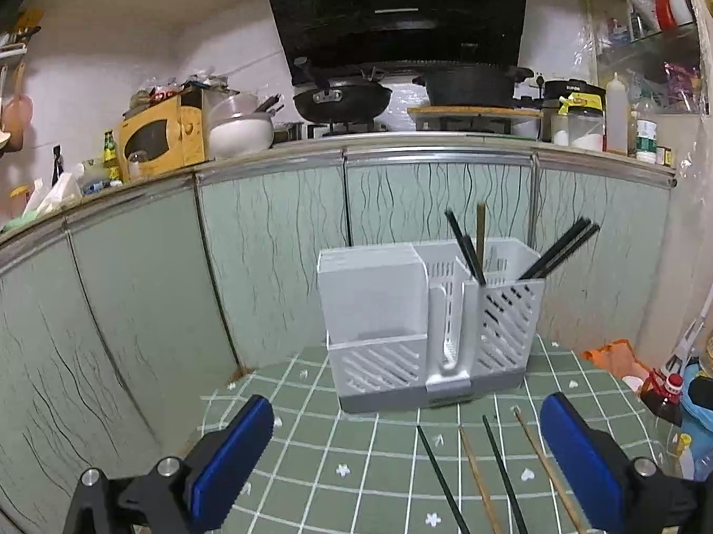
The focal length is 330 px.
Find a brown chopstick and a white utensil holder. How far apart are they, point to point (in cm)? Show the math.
Brown chopstick: pixel (467, 447), depth ≈ 32.9 cm
White utensil holder: pixel (441, 337), depth ≈ 34.4 cm
Offset across the image ≈ 12.5 cm
Depth offset = 34.4 - 32.9 = 1.5 cm
Straight-line distance = sqrt(offset across the image^2 + depth offset^2) = sqrt(12.5^2 + 1.5^2) = 12.6 cm
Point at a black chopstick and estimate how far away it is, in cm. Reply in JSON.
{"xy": [450, 497], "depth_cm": 27.3}
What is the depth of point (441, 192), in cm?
72.5
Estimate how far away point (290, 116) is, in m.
1.133
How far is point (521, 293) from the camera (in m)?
0.333
